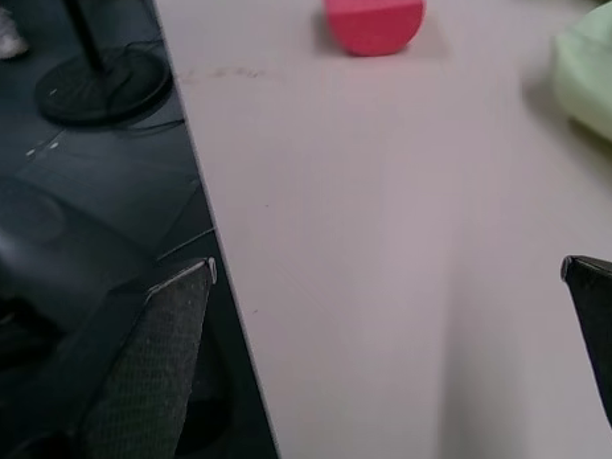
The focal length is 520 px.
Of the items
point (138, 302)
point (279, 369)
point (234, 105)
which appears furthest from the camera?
point (234, 105)

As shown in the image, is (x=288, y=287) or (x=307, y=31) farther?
(x=307, y=31)

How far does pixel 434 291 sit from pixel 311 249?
0.05 meters

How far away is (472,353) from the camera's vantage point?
0.500 ft

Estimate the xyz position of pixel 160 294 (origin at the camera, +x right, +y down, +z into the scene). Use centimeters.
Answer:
(-2.2, 1.0, 8.0)

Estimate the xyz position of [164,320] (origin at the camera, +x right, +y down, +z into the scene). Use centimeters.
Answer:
(-2.1, 1.4, 8.0)

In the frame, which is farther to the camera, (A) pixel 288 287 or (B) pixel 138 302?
(A) pixel 288 287

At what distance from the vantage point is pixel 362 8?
25.2 cm

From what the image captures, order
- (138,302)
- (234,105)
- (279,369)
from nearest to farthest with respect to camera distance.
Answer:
1. (138,302)
2. (279,369)
3. (234,105)

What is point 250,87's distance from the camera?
0.858 feet

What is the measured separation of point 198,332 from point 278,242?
0.312ft

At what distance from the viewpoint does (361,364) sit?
15.5 centimetres

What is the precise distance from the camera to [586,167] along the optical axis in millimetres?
203

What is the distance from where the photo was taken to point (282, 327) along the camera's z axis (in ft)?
0.55

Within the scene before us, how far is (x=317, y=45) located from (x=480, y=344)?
19.3 cm

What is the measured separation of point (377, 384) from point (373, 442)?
17 millimetres

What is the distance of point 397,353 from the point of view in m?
0.16

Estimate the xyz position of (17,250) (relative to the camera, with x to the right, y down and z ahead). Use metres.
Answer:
(-0.188, 0.014, 0.355)

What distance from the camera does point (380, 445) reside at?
0.455 feet

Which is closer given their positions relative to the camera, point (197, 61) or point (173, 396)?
point (173, 396)

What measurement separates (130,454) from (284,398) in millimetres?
88

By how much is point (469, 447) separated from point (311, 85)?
184mm

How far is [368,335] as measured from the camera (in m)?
0.16
